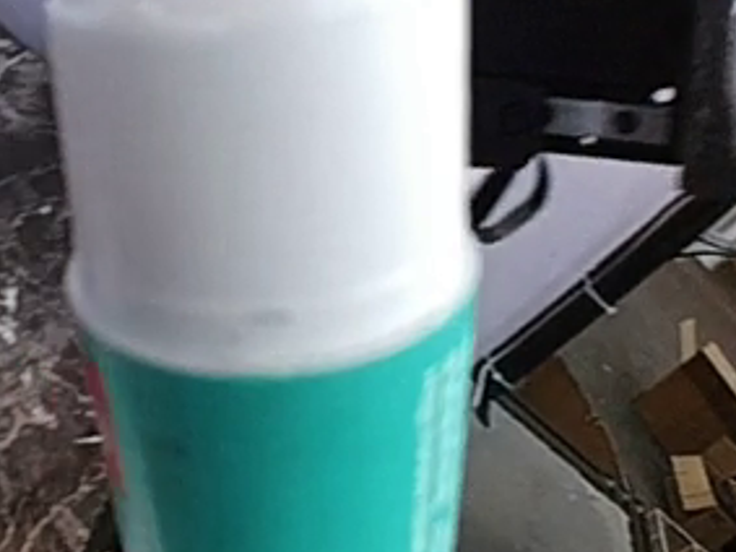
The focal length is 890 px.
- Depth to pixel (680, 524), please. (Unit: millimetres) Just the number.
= 3288
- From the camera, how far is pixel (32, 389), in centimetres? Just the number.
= 47.3
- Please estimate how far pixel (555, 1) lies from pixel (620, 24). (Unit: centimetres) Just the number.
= 1.6
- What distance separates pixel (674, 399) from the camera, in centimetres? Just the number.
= 369.6
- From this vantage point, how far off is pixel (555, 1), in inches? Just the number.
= 7.5
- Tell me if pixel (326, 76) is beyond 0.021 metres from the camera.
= yes
